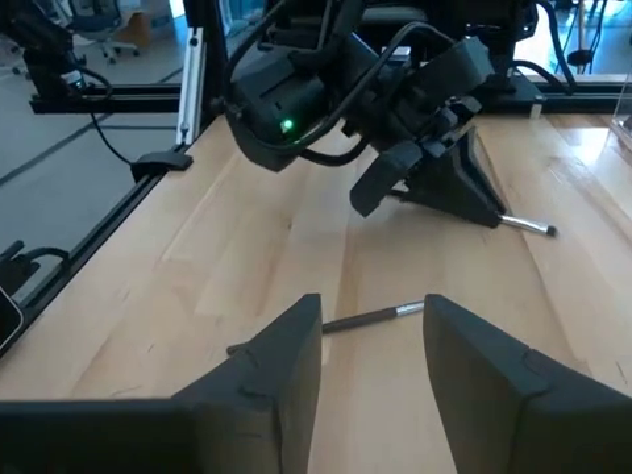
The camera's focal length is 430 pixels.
### Between the spot at column 336, row 167 and the spot at column 273, row 221, which is further from where the shot was taken?
The spot at column 336, row 167

### Between the spot at column 144, row 352 and the spot at column 303, row 29, which is further from where the shot was taken?
The spot at column 303, row 29

### What's the camera's distance to the spot at column 585, row 252? Report lengths in centimeters.
30.7 cm

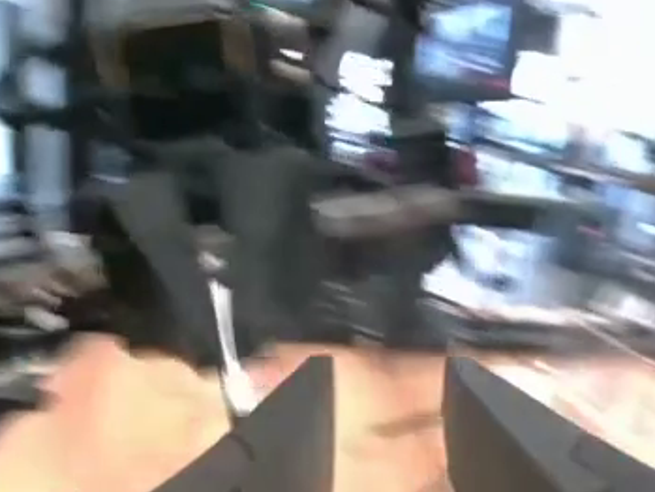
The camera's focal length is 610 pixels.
### Between the spot at column 640, row 55 and the spot at column 640, row 472, which is further from where the shot was taken?
The spot at column 640, row 55

### Between the spot at column 175, row 406 and the spot at column 182, row 100, which is further from where the shot was taken?
The spot at column 175, row 406

### What's the camera's distance to the spot at column 537, row 211? Report lengths in centimeters.
105.9 cm

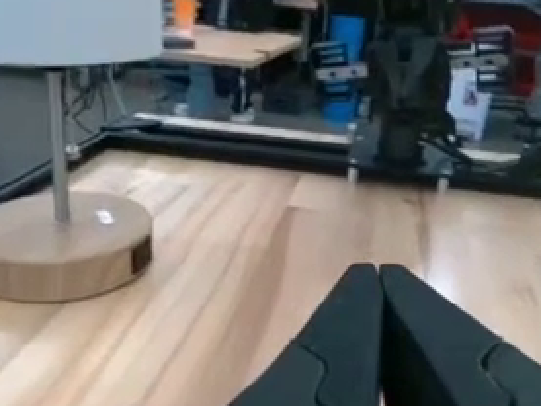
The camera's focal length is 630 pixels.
### Between the spot at column 174, row 330 and the spot at column 149, row 116, which is further from where the shot was taken?
The spot at column 149, row 116

### Between the spot at column 317, row 280 and the spot at column 452, row 223, which is further from where the shot was taken?
The spot at column 452, row 223

### What's the camera's distance to the spot at column 377, row 40? Report lengths in centimeters.
57.0 cm

